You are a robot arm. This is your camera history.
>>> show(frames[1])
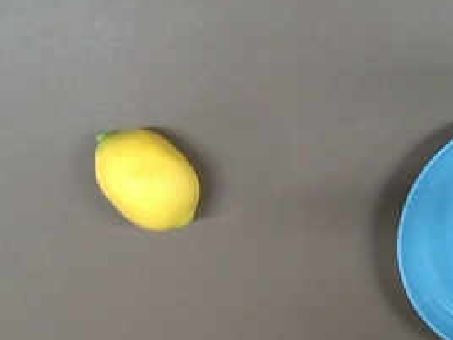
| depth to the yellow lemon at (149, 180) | 460 millimeters. |
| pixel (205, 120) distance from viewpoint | 508 millimeters. |
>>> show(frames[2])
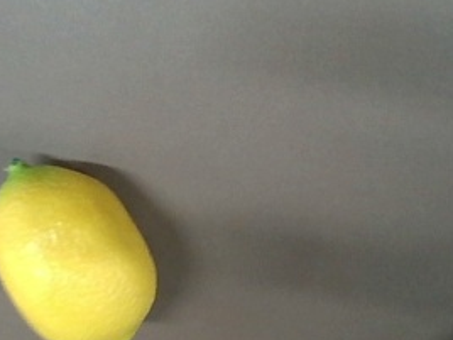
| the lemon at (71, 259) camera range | 260 millimeters. |
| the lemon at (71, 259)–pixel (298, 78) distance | 125 millimeters. |
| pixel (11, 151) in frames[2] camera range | 307 millimeters. |
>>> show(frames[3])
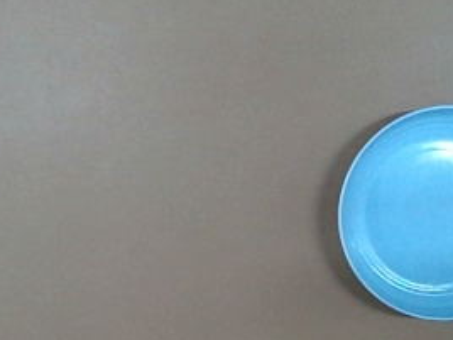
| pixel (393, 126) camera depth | 598 millimeters. |
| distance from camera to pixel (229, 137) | 618 millimeters. |
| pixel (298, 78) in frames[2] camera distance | 292 millimeters. |
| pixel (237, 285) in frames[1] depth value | 531 millimeters. |
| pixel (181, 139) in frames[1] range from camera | 511 millimeters. |
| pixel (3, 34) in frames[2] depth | 292 millimeters. |
